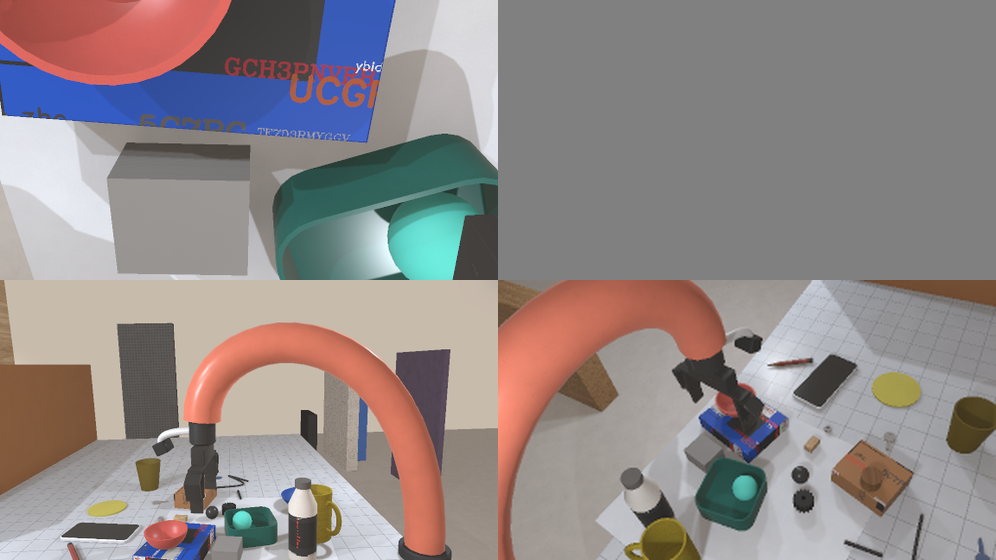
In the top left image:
**Question:** What's the distance from my viewpoint to the tray at (x=359, y=241)? I need it in mm. Answer in JSON.
**Answer:** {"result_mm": 238}

**Question:** The ball at (x=429, y=238) is how far from the camera? I need it in mm. Answer in JSON.
**Answer:** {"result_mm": 193}

**Question:** What's the z-distance of the box at (x=256, y=62) from the camera? I need it in mm. Answer in JSON.
**Answer:** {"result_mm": 170}

**Question:** Looking at this photo, what's the depth of the block at (x=180, y=209)? I need it in mm. Answer in JSON.
**Answer:** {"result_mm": 196}

**Question:** How far is the spot at (x=442, y=84) from me, looking through this camera? I need it in mm. Answer in JSON.
**Answer:** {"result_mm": 206}

**Question:** What distance is the spot at (x=333, y=224) from the camera at? I need it in mm. Answer in JSON.
**Answer:** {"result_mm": 234}

